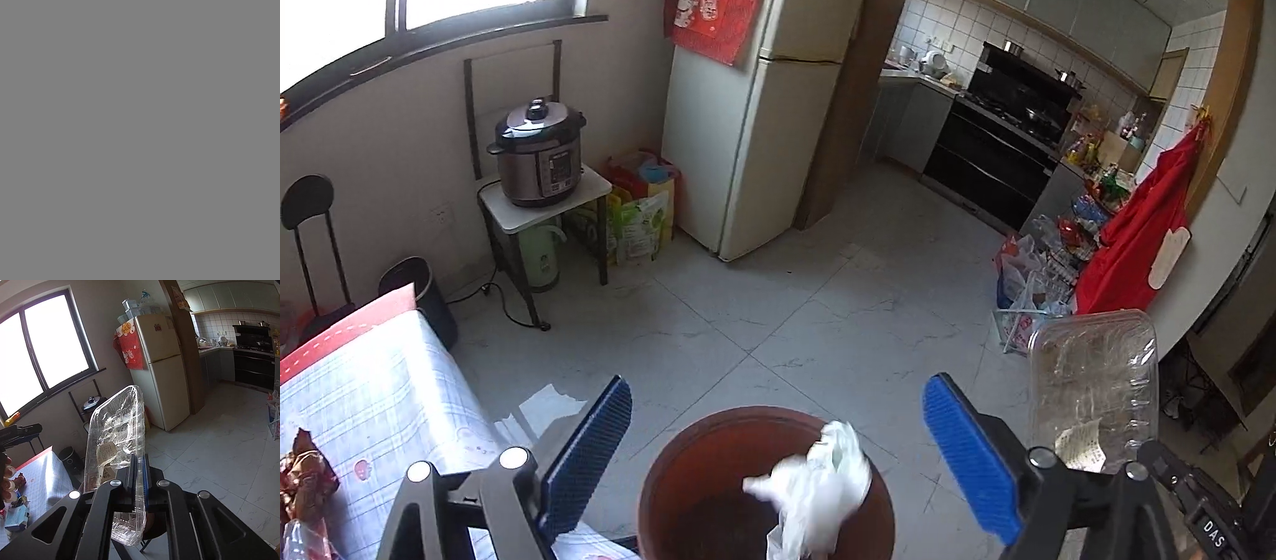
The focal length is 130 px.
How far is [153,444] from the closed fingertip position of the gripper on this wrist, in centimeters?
146.3

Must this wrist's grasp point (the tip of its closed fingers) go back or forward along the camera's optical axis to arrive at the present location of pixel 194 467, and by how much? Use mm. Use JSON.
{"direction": "forward", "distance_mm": 985}

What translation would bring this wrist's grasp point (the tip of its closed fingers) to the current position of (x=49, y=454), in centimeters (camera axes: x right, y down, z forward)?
(-50.6, 15.0, 47.1)

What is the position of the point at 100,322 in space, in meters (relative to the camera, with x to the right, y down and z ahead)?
(-0.501, -1.263, 1.315)

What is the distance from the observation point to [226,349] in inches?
77.85

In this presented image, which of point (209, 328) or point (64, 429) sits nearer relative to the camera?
point (64, 429)

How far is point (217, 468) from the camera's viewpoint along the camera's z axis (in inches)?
39.83

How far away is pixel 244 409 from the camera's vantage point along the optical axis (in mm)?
1538

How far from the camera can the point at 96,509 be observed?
52 millimetres

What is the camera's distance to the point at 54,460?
1.860ft

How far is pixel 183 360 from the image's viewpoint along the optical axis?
145.5 cm

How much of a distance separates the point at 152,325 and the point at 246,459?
162.0cm

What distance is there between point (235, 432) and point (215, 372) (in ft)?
5.349

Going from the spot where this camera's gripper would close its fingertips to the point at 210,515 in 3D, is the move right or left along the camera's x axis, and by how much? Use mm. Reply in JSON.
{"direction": "right", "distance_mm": 36}

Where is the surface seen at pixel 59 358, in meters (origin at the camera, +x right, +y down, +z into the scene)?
(-1.016, -0.780, 1.325)

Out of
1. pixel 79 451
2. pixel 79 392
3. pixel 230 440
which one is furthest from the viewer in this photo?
pixel 79 451

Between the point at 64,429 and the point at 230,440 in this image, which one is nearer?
the point at 230,440

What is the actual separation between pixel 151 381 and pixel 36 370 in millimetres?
1401

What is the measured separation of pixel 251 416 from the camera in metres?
1.376

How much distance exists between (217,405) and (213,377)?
2.758 feet

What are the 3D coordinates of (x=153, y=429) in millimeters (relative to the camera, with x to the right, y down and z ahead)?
(184, 125, 1805)

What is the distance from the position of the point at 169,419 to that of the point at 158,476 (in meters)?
1.532

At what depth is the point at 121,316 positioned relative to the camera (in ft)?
3.816

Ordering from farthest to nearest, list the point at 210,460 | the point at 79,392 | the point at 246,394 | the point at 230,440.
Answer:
the point at 246,394 > the point at 79,392 > the point at 230,440 > the point at 210,460

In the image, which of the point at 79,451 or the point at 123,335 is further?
the point at 79,451

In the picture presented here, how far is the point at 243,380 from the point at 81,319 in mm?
3015

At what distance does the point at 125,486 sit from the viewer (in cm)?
7.7
